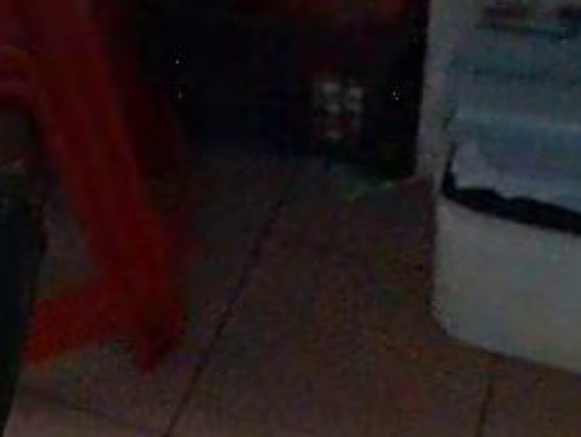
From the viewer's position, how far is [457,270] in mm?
842

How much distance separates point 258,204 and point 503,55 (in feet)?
1.167

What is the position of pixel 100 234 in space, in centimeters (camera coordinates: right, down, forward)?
(-16.5, 1.3, 79.0)

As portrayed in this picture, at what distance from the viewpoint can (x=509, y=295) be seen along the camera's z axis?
840 mm

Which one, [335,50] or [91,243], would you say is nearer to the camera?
[91,243]

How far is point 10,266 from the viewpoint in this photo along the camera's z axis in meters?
0.090

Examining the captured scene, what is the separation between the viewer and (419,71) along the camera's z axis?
3.324ft

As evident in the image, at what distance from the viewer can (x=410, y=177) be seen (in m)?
1.081

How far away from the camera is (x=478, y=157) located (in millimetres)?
747

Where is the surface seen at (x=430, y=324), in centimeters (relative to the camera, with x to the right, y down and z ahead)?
(14.2, 10.7, 94.4)

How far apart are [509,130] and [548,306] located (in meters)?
0.177

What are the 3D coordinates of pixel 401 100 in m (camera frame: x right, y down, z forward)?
(0.125, -0.133, 1.033)

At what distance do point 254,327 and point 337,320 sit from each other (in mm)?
86

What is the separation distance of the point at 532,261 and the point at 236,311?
32.1 centimetres

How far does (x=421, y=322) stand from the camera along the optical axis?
0.946 meters

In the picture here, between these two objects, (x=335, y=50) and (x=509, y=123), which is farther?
(x=335, y=50)

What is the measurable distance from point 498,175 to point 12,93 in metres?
0.384

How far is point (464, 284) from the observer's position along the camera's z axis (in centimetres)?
85.3

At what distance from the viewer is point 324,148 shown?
3.626 feet

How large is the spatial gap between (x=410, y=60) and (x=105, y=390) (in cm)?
47.4
